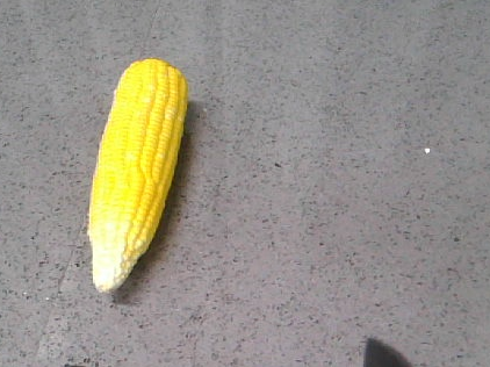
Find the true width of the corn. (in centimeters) roughly 4.6 centimetres
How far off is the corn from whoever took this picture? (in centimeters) roughly 34.9 centimetres
